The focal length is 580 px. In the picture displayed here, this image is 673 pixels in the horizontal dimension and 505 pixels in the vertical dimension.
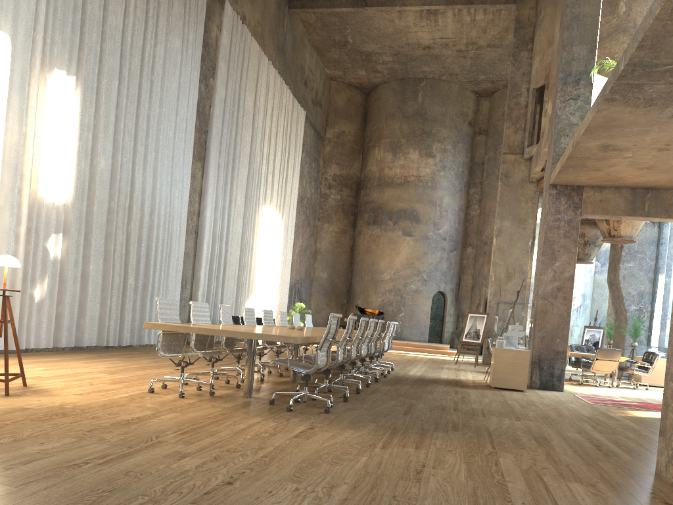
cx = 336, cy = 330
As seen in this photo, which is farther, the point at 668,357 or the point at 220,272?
the point at 220,272

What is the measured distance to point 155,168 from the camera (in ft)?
39.0

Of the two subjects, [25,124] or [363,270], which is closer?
[25,124]

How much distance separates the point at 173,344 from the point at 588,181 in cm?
801

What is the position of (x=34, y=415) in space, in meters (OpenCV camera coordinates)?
(-2.34, 0.66, 4.48)

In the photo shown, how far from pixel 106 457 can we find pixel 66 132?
24.7 feet

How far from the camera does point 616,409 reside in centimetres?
859

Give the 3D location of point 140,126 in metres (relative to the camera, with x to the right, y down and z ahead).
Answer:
(-3.81, -3.96, 11.20)

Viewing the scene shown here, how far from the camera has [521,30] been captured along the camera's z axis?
17.7 m

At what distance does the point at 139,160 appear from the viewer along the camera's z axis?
37.2 feet

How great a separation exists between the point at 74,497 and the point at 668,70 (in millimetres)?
6692

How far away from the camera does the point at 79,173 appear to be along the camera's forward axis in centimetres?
961

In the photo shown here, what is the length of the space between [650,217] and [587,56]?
3.22 metres

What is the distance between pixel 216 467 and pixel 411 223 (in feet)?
73.0

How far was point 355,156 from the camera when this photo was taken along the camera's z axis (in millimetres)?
26606

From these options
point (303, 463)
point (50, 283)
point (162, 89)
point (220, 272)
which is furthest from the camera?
point (220, 272)

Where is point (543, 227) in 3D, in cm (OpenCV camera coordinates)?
(395, -196, 1099)

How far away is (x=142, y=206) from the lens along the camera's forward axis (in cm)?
1158

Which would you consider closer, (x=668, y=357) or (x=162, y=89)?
(x=668, y=357)

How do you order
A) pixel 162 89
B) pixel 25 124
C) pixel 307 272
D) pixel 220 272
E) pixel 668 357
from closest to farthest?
pixel 668 357 → pixel 25 124 → pixel 162 89 → pixel 220 272 → pixel 307 272

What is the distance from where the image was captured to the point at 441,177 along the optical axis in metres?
24.8

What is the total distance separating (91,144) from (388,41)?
604 inches

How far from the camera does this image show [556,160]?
1082cm
